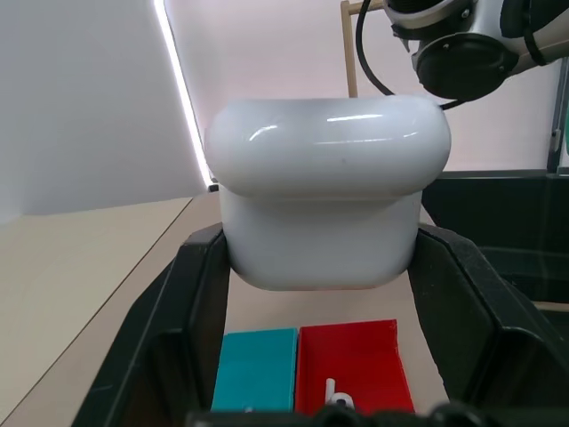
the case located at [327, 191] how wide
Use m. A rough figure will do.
about 0.05m
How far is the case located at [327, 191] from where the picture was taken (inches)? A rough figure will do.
about 3in
